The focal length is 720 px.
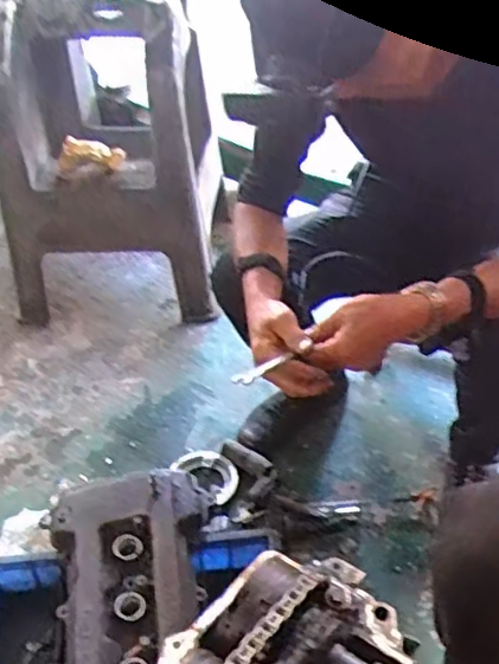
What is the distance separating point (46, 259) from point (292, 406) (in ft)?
2.22

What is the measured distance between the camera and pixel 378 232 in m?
1.20

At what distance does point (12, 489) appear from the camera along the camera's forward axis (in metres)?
1.20

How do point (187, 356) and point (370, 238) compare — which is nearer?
point (370, 238)

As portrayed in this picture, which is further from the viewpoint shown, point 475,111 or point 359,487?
point 359,487

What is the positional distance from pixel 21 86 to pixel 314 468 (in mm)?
971

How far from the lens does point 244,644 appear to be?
443mm

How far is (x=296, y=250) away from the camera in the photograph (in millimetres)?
1133

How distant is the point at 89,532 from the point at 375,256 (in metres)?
0.63

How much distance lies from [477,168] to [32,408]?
0.91 m

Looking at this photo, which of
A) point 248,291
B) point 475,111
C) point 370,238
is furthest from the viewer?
point 370,238

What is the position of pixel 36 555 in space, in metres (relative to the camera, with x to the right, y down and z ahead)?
(-0.304, 0.319, 1.011)

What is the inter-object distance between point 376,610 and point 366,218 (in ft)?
2.55

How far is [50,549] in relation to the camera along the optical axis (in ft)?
3.33

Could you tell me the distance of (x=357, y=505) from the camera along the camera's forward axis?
1185 millimetres

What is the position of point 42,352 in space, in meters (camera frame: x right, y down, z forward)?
(-0.438, 0.043, 1.529)

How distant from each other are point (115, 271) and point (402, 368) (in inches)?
30.31

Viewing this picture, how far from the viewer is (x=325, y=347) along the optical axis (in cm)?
80.5

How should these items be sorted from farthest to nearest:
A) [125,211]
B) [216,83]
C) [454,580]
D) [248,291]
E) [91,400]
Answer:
[216,83] → [125,211] → [91,400] → [248,291] → [454,580]

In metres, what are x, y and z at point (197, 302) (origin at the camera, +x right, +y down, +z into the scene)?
(-0.116, -0.065, 1.609)

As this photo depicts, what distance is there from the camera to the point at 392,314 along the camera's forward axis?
807mm

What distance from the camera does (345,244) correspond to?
1.19 meters

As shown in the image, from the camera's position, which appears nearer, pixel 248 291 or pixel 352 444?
pixel 248 291
